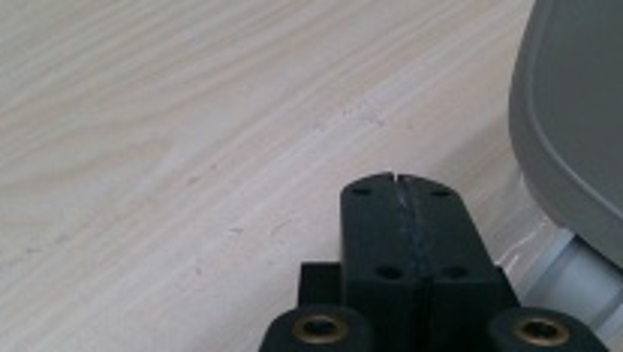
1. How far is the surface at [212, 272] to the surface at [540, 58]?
That's roughly 14.8 cm.
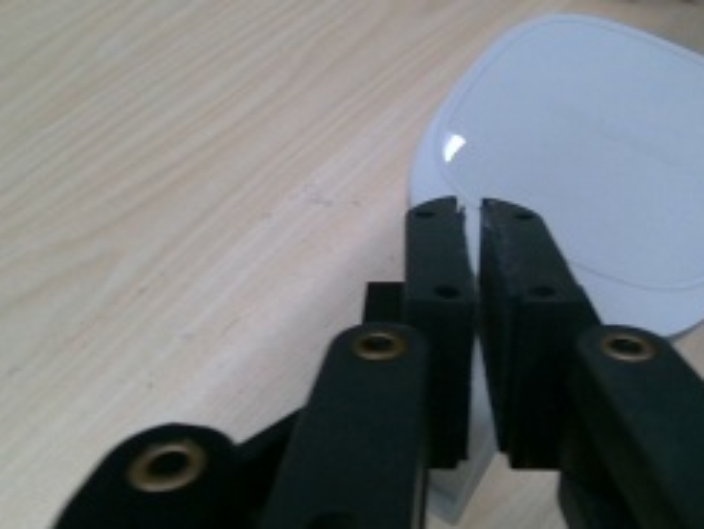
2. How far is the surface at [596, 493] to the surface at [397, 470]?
That's roughly 3.1 cm.
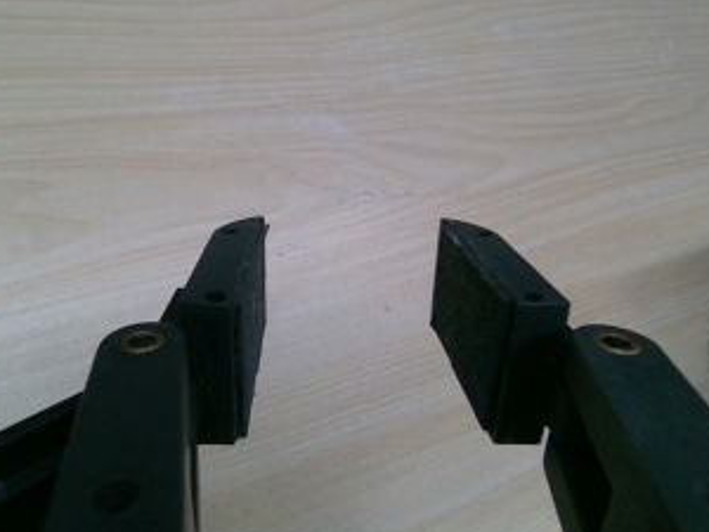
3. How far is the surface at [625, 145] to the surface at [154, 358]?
That's roughly 31.9 cm.
